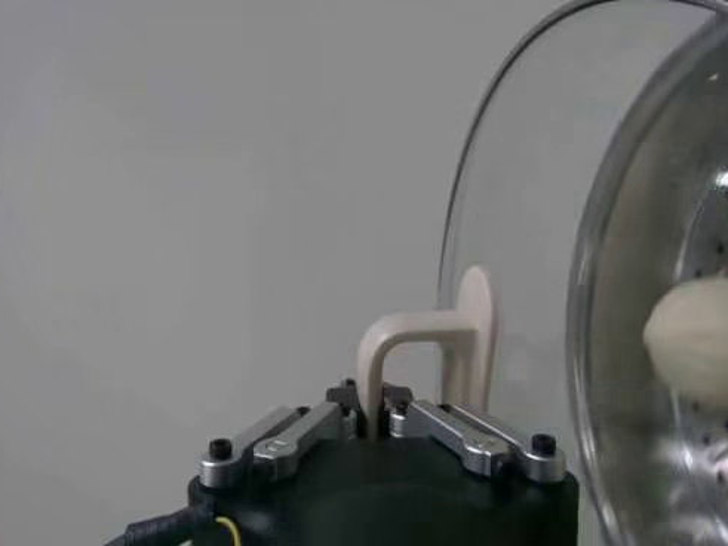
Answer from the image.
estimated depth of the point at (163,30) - 52.7 cm
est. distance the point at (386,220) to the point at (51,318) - 39.9 cm
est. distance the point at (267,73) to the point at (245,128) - 6.3 cm
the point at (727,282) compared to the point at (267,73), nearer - the point at (727,282)
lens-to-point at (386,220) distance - 52.9 cm
